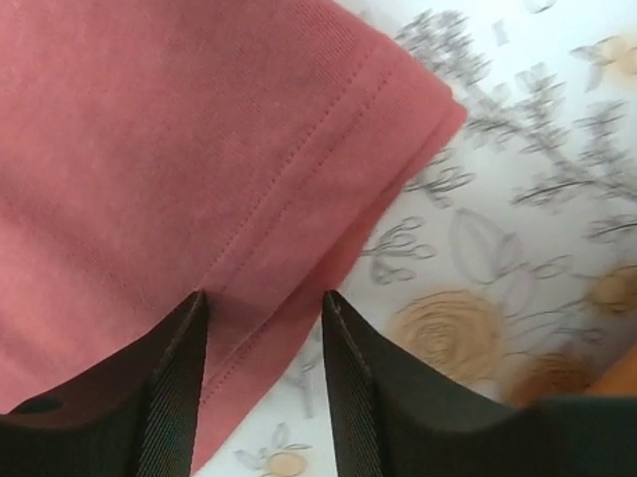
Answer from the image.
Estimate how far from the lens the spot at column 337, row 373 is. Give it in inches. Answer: 4.4 inches
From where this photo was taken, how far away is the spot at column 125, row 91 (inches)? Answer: 4.8 inches
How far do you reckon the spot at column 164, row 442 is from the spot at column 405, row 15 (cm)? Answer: 10.5 centimeters
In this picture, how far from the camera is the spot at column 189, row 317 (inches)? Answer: 4.6 inches
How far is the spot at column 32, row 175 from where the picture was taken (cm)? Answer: 12.7 centimeters
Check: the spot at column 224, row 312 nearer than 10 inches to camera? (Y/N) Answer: Y
